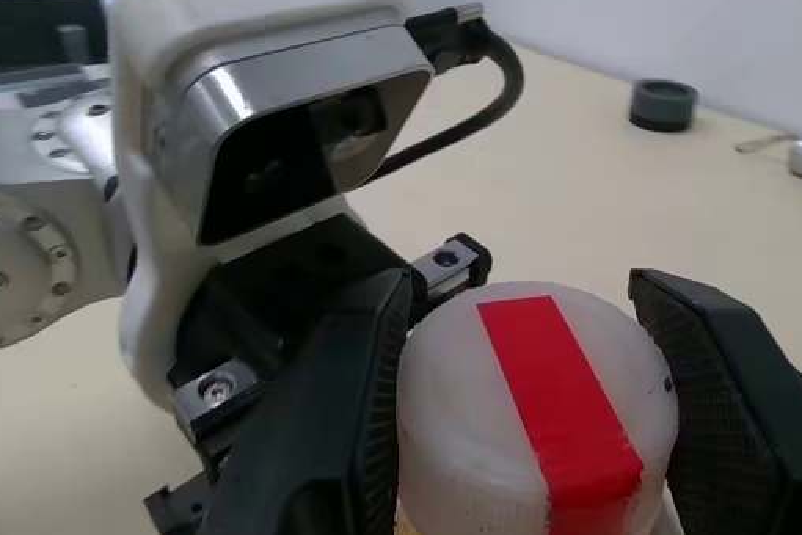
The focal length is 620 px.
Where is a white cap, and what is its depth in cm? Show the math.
Position in the image: (537, 411)
Opposite edges: (399, 436), (675, 436)
Size in pixels = 675 - 399 = 276 px
Actual size ≈ 3.4 cm
Depth = focal length * actual size / size in pixels = 620 * 3.4 / 276 = 7.6 cm
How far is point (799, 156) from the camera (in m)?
0.541
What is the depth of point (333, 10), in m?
0.106
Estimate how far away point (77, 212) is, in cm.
18.2
